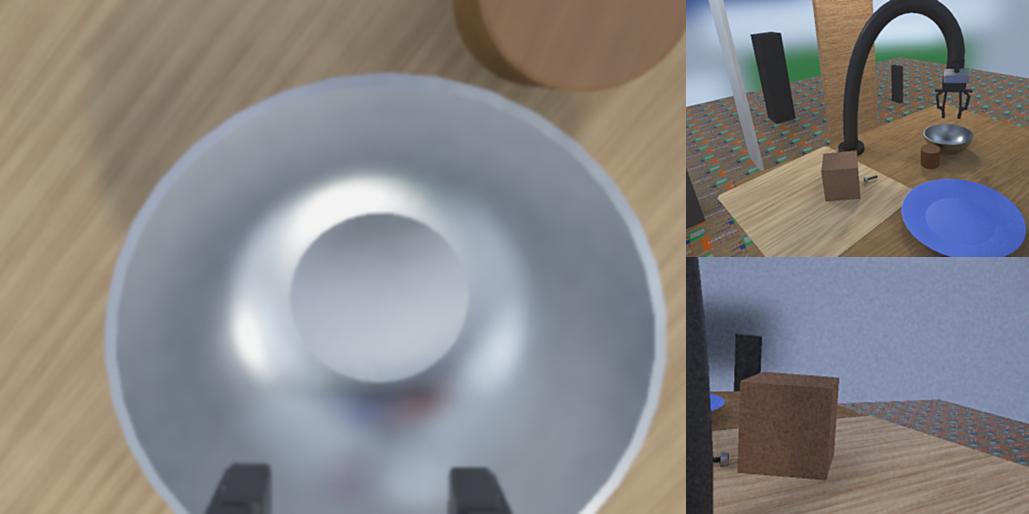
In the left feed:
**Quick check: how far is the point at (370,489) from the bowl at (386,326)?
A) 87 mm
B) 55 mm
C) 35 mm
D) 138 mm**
B

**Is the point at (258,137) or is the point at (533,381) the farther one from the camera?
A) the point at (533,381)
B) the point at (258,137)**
A

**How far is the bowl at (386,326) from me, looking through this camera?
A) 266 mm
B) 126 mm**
A

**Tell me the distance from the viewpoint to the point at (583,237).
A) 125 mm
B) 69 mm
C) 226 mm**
C

